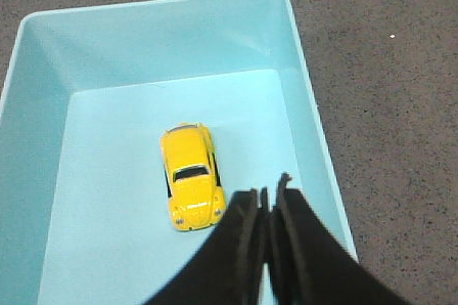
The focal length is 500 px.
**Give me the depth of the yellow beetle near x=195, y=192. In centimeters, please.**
41.1 centimeters

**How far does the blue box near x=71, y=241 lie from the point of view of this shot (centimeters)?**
41.8 centimeters

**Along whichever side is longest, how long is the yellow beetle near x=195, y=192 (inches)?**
3.6 inches

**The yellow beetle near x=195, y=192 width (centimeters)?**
4.3 centimeters

